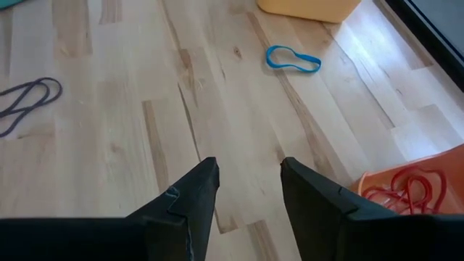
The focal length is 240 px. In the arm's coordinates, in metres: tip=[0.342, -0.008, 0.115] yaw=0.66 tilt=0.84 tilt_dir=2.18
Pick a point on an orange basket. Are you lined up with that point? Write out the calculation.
Orange basket: pixel (406, 190)
Where the gripper would land if it went straight down: (234, 209)
Offset right in the image ≈ 0.167 m
Offset up in the image ≈ 0.018 m
Image right, in the arm's axes = (cos(yaw), sin(yaw)) = (cos(0.66), sin(0.66)) = (0.790, 0.613)
Image up, in the arm's axes = (-sin(yaw), cos(yaw)) = (-0.613, 0.790)
Move = offset right × image right + offset up × image up = 0.167 × (0.790, 0.613) + 0.018 × (-0.613, 0.790) = (0.121, 0.117) m
New position = tip + move = (0.342, -0.008) + (0.121, 0.117) = (0.463, 0.109) m
Length of the move = √(0.121² + 0.117²) = 0.168 m
Lined up (within 0.02 m)? 0.168 ≥ 0.02, so no
